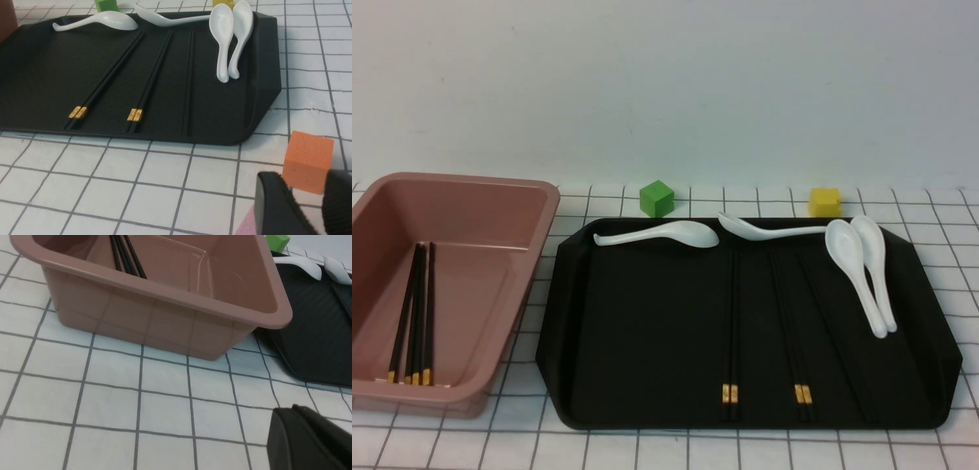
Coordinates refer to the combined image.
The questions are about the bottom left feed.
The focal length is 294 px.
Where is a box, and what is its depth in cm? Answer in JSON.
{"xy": [162, 323], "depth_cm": 25.5}
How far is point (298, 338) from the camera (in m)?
0.38
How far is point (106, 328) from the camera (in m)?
0.27
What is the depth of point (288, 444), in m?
0.09
